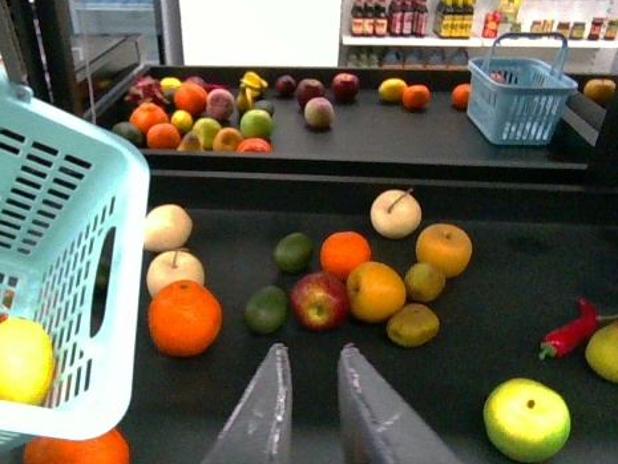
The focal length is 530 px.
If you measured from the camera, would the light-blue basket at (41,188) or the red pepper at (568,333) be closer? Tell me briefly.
the light-blue basket
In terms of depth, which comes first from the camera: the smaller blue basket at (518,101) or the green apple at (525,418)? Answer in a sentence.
The green apple is closer to the camera.
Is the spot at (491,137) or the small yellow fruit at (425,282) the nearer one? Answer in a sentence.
Pretty sure it's the small yellow fruit at (425,282).
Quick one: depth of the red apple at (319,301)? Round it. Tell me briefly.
Around 28 in.
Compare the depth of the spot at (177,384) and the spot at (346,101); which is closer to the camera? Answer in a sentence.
It looks like the spot at (177,384) is nearer.
